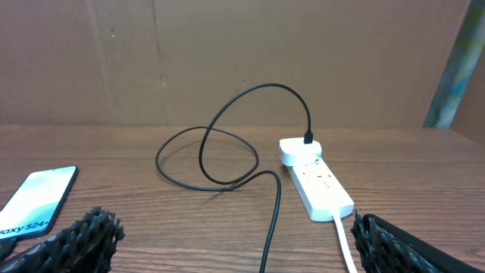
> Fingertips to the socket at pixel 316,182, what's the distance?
311 mm
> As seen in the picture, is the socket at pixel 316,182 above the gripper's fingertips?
yes
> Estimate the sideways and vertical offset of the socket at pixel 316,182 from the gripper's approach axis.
116 mm to the right and 152 mm down
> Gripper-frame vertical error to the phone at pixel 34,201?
166 mm down
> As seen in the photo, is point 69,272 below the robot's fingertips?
yes
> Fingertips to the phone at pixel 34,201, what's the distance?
407 mm
